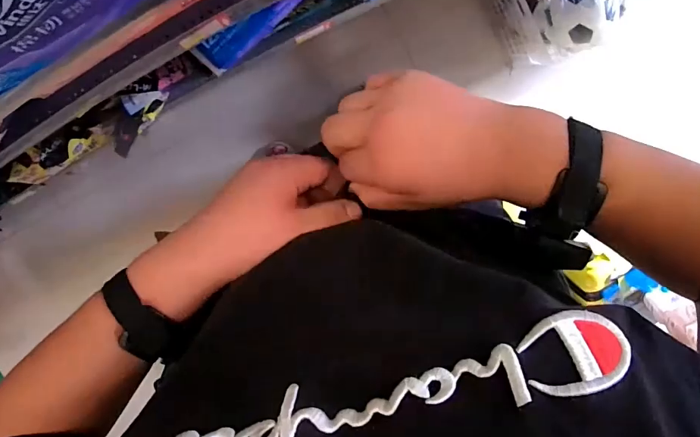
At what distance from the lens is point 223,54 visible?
0.769 metres

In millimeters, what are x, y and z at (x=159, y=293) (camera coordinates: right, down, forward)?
(-120, 52, 278)

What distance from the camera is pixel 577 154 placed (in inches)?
10.22

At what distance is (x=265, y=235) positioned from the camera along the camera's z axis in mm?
296

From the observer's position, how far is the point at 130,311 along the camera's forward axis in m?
0.274

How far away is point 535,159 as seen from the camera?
0.904ft

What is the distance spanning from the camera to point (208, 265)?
28.8 cm

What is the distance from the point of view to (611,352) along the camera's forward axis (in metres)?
0.164

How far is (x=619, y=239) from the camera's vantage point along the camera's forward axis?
0.270 m

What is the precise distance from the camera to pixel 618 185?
0.254m
